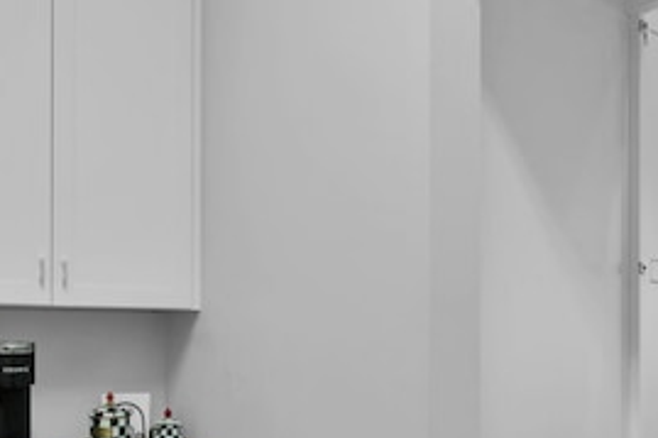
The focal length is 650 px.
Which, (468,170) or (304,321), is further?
(304,321)

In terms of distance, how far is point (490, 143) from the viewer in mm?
1531

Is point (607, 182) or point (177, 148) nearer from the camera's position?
point (607, 182)

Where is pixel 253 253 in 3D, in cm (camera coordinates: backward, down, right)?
(-182, 10, -22)

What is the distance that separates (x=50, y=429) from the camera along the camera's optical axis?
2041 millimetres

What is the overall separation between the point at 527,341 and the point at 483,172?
1.32 feet

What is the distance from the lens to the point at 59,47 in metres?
1.94

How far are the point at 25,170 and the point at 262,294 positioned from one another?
76 cm

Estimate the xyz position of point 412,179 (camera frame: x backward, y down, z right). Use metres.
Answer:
(-1.31, -0.07, 0.16)

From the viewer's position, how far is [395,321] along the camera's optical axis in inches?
51.4

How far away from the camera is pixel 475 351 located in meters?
1.30

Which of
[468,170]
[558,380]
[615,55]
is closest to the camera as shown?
[468,170]

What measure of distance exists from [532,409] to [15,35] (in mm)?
1688

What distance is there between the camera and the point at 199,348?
6.81 ft

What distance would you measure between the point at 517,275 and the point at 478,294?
0.25 meters

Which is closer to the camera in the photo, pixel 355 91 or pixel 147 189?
pixel 355 91

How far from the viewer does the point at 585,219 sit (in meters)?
1.71

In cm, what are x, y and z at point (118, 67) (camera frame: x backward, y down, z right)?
(-203, -44, -64)

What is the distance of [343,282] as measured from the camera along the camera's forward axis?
1461 mm

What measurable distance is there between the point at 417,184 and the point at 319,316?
42 centimetres

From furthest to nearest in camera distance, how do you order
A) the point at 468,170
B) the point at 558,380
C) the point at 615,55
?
the point at 615,55 > the point at 558,380 > the point at 468,170

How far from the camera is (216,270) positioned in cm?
200

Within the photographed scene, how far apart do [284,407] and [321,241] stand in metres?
0.45
